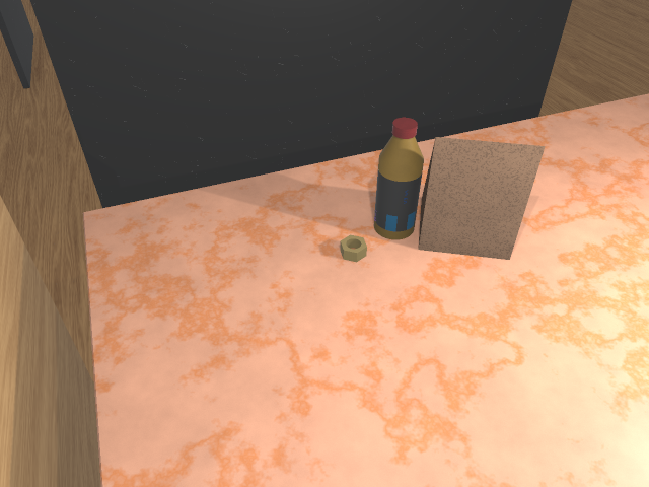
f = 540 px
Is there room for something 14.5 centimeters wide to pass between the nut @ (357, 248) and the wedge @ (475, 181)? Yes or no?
no
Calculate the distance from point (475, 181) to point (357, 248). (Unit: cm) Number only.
18.1
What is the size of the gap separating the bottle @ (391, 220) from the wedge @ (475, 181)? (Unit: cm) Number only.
0.7
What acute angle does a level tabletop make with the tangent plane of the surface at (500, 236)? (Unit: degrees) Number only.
90
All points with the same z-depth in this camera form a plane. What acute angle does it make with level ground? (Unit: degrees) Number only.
48
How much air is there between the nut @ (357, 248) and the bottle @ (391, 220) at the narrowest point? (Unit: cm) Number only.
3.5
